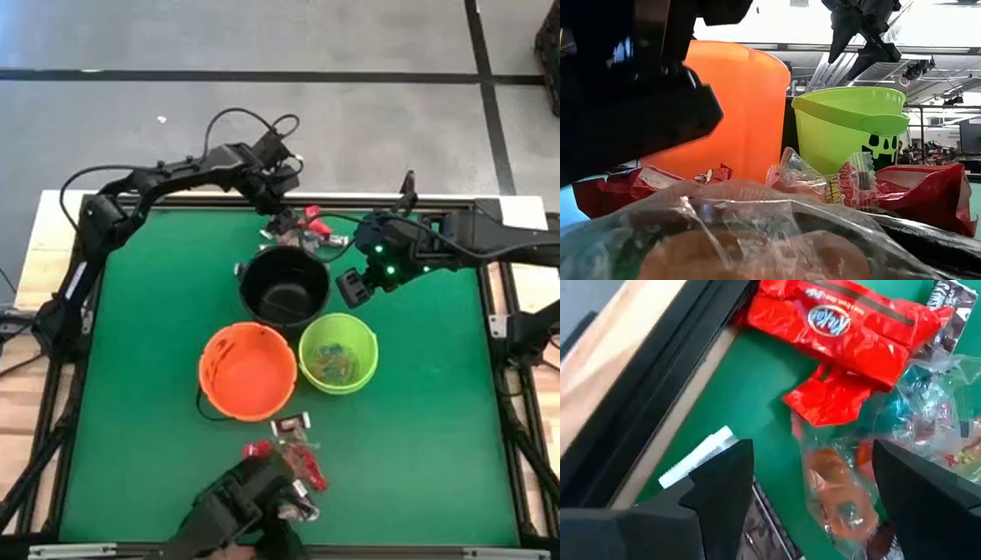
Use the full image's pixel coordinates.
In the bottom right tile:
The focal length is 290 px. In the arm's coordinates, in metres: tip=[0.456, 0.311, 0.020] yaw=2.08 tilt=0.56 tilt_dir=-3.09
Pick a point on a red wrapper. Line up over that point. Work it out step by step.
Red wrapper: pixel (846, 327)
Going straight down, the gripper lands at: (805, 453)
Error right in the image ≈ 0.012 m
Error up in the image ≈ 0.050 m
Image right, in the arm's axes = (cos(yaw), sin(yaw)) = (cos(2.08), sin(2.08)) = (-0.487, 0.873)
Image up, in the arm's axes = (-sin(yaw), cos(yaw)) = (-0.873, -0.487)
Move = error right · image right + error up · image up = 0.012 · (-0.487, 0.873) + 0.050 · (-0.873, -0.487) = (-0.049, -0.014) m
Target = tip + move = (0.456, 0.311) + (-0.049, -0.014) = (0.407, 0.297) m
Length of the move = √((-0.049)² + (-0.014)²) = 0.051 m
Lined up before the move (within 0.02 m)? 0.051 ≥ 0.02, so no
